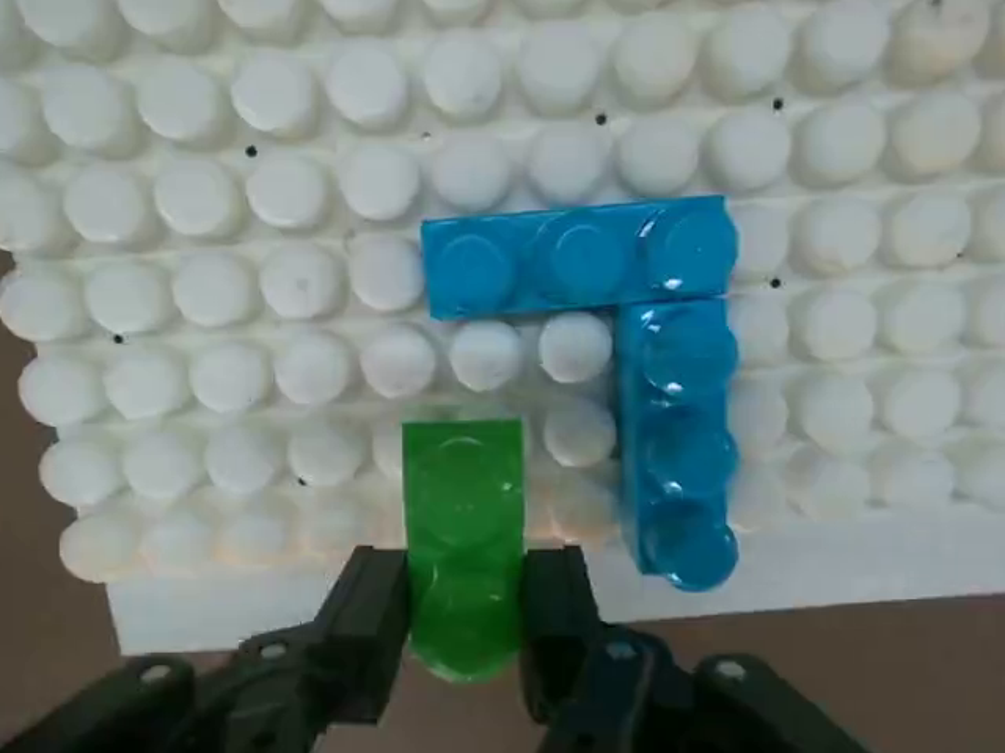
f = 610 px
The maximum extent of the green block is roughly 5.6 centimeters.
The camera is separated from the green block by 13.1 centimeters.
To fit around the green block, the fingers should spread 2.6 centimeters.
